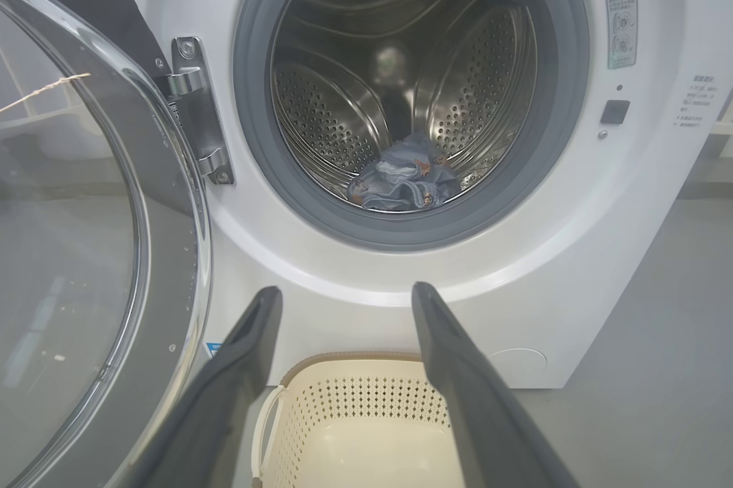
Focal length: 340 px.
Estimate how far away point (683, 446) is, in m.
0.48
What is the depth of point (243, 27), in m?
0.30
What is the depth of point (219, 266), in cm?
42.5
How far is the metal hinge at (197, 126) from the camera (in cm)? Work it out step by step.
Actual size ≈ 13.3 cm
Opposite edges: (176, 38), (210, 179)
Apparent size = √((210 − 176)² + (179 − 38)²) = 145 px
Distance = focal length × actual size / apparent size = 340 × 13.3 / 145 = 31.2 cm
